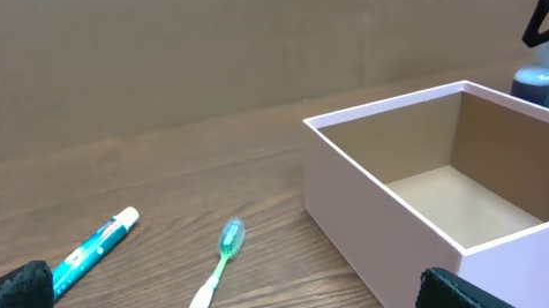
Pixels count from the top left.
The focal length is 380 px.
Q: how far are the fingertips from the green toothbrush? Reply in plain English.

My estimate: 25.1 centimetres.

